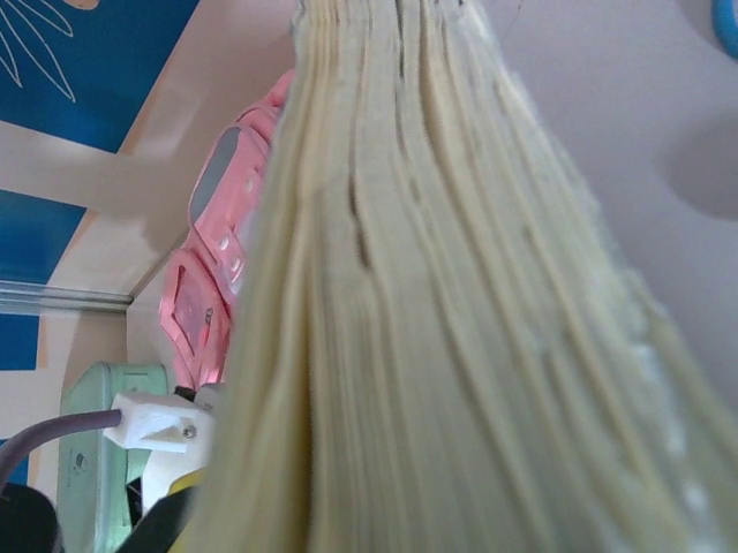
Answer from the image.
What's the distance to the spot at pixel 155,66 from the camera position?
Answer:
471 mm
need distance the spot at pixel 669,145 to the spot at pixel 724,120
Answer:
24 mm
What's the 3D distance the bag at 213,242 to the spot at pixel 120,322?
Answer:
582 mm
Calculate the distance from the spot at pixel 155,66 to the spot at pixel 234,65.
Answer:
81 mm
The bag at 213,242 — depth?
Answer:
422 mm
distance from camera to the spot at pixel 675,237?
Answer:
230 mm
